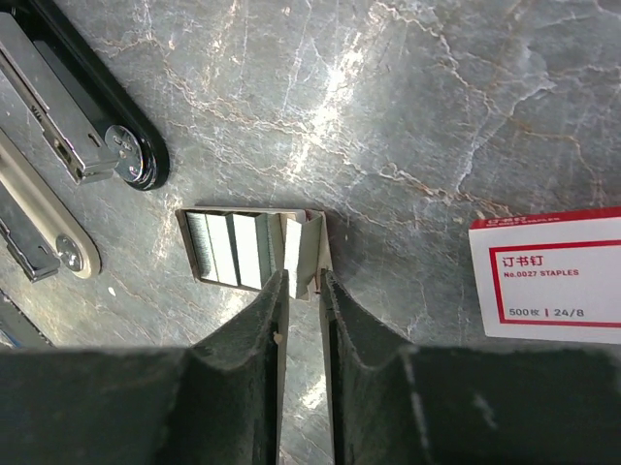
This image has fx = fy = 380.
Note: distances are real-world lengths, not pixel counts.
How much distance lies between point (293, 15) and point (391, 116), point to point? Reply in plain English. 50 millimeters
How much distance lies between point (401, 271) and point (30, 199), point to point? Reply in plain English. 251 millimeters
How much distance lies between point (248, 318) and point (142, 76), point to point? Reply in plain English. 140 millimeters
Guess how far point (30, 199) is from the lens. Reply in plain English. Looks like 254 millimeters.
